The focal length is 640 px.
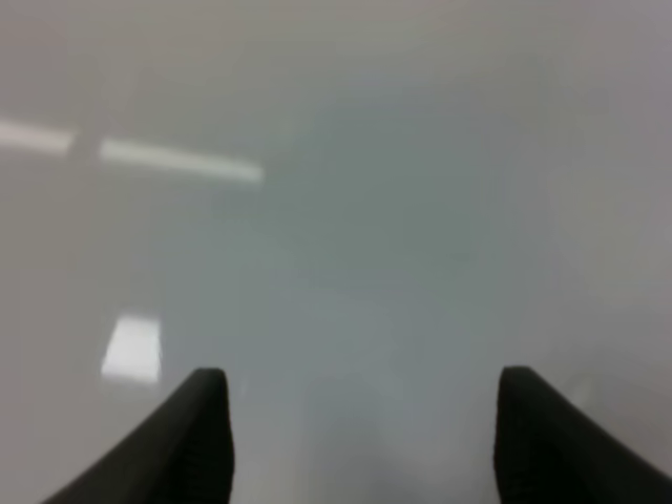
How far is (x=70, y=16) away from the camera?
0.433 m

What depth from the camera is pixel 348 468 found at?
0.327 meters

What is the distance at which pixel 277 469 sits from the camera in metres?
0.323

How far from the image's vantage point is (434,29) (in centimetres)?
43.7

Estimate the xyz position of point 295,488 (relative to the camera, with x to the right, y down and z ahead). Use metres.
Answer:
(-0.021, 0.118, 0.322)

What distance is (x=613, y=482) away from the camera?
100 mm

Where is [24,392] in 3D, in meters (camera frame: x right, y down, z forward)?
(-0.160, 0.071, 0.330)

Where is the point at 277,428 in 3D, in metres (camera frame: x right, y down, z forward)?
(-0.031, 0.091, 0.330)

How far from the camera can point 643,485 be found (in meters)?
0.091

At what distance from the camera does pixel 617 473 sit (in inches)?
3.95

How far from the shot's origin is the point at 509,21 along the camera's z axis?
0.443 metres

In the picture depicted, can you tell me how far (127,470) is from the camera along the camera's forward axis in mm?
104
